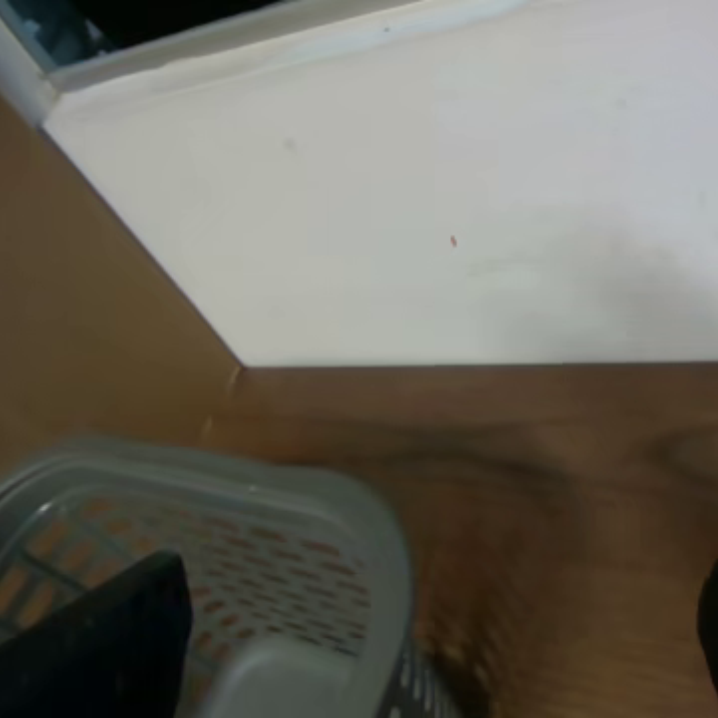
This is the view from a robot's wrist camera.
fingertip plane to the perforated grey basket at (286, 537): 19.4 cm.
the perforated grey basket at (286, 537) left-right relation to gripper: Left.
